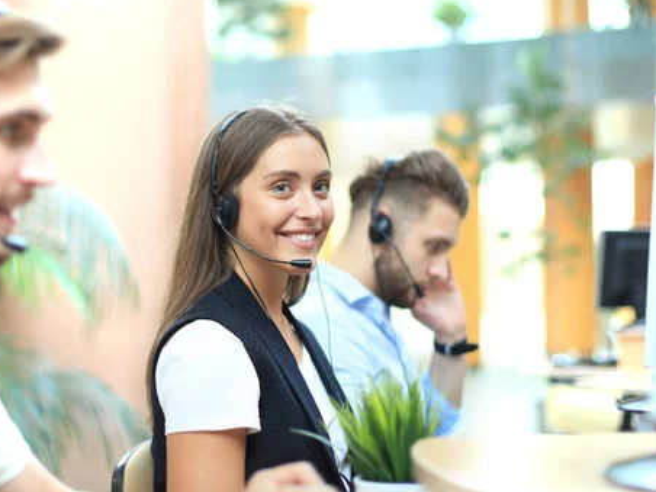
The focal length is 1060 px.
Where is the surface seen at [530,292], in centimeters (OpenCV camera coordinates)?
(246, 56, 1291)

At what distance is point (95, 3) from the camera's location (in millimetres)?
4075

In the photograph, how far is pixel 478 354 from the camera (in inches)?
501

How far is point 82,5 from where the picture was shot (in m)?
4.04

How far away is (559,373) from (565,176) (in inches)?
198

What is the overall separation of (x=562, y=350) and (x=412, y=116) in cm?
366

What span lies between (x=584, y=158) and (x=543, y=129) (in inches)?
18.4

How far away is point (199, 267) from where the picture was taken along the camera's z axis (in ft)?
6.04

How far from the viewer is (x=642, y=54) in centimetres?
975

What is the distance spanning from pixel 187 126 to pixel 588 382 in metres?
1.99

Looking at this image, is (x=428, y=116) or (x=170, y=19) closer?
(x=170, y=19)

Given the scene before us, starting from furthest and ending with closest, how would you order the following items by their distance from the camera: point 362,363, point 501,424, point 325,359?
1. point 501,424
2. point 362,363
3. point 325,359

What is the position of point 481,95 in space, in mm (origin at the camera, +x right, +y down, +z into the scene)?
(1469, -1448, 10189)

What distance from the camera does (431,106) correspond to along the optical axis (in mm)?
10389

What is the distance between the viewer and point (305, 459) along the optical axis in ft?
5.38

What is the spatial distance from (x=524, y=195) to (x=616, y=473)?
33.0 ft

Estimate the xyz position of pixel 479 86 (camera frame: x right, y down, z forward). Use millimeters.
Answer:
(1460, -1536, 10220)

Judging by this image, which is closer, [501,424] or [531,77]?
[501,424]

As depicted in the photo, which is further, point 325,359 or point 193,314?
point 325,359

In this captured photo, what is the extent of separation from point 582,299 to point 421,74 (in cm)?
355

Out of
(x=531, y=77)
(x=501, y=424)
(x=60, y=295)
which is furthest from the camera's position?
(x=531, y=77)

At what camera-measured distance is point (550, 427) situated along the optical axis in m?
5.15

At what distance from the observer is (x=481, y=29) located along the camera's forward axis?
429 inches
